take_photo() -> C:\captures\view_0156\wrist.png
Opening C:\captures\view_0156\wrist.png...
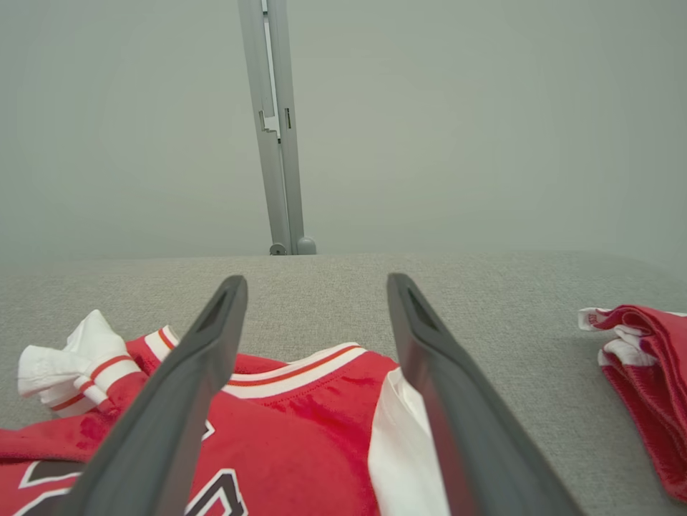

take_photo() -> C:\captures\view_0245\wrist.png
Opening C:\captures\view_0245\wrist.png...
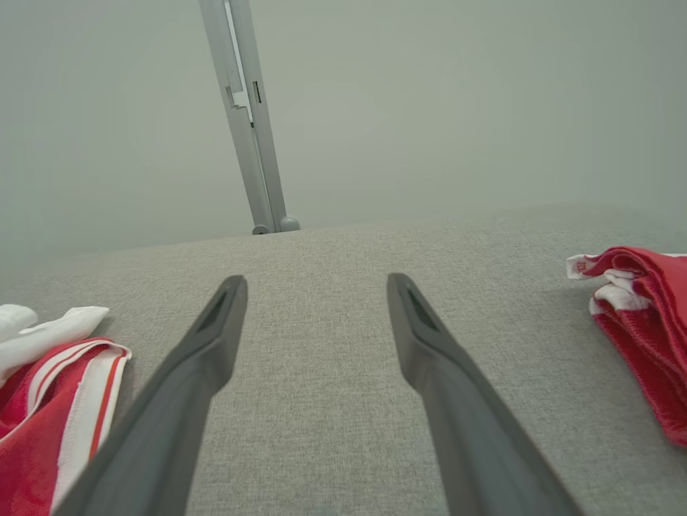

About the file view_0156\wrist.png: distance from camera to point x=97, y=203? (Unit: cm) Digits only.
69.1

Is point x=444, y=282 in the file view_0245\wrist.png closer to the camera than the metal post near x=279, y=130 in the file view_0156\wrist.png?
Yes

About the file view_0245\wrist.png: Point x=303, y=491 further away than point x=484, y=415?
Yes

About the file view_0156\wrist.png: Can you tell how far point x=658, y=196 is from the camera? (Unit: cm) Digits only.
69.8

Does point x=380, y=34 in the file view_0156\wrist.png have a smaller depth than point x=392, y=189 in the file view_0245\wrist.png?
Yes

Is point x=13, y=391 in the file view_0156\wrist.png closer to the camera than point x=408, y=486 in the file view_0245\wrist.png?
No

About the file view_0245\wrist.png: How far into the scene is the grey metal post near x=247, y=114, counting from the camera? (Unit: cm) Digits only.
60.8

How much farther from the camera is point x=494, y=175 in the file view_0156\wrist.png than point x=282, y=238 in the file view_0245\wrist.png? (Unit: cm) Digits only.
28.5

